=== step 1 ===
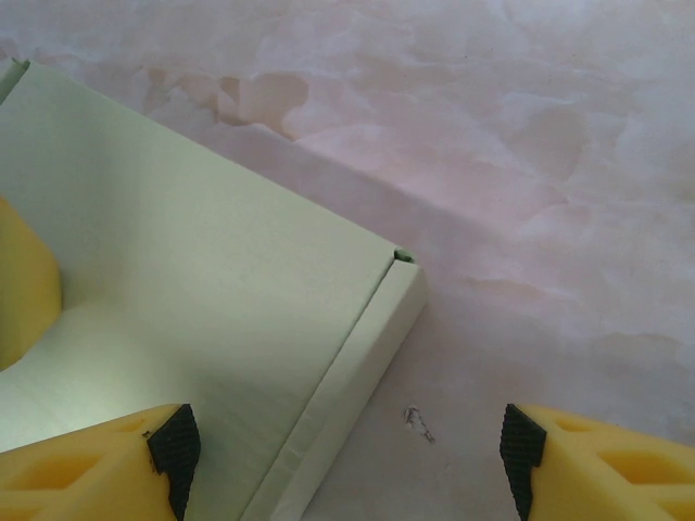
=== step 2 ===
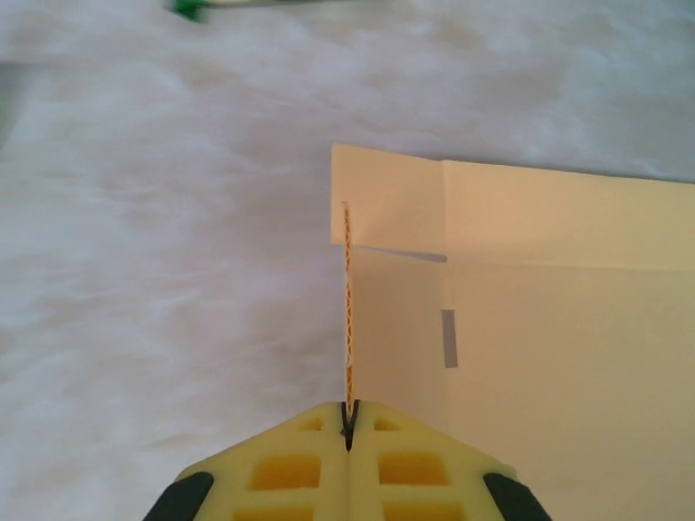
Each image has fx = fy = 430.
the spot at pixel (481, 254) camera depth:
8.2 inches
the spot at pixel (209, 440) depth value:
7.4 inches
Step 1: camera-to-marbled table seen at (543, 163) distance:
5.3 inches
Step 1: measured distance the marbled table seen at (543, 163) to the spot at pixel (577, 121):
0.7 inches
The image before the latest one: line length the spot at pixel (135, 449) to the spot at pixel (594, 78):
6.4 inches
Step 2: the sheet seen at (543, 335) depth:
7.6 inches
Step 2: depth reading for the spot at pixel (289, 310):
8.2 inches
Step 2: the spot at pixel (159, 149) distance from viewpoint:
9.7 inches
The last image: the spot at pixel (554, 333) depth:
7.6 inches
